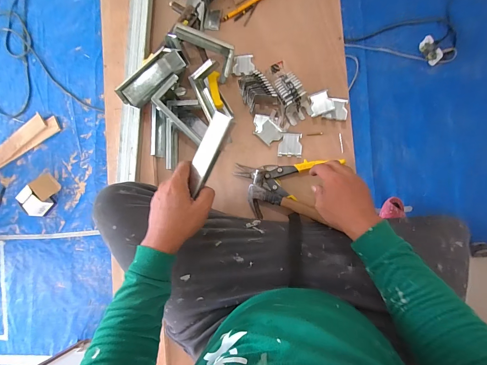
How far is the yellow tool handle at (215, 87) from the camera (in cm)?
63.9
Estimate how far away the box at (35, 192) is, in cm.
150.3
